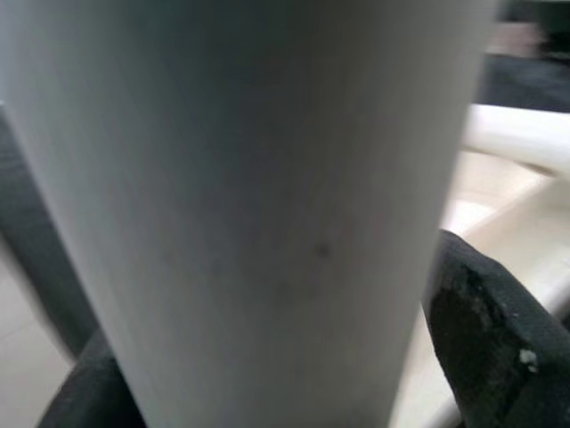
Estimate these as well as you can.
Tell me how far it is between the surface at (101,343) and the surface at (302,277). Report lengths in millimetres. Reply in plain English. Somewhere around 39 mm.
Tell me how far it is between the surface at (247,97) and the surface at (186,51). Report lengths in millimetres. Reply in plain English. Somewhere around 8 mm.
Tell me how far it is between the surface at (431,325) and the surface at (465,297). Report lengths in millimetres. Reply in plain English. Somewhere around 15 mm.
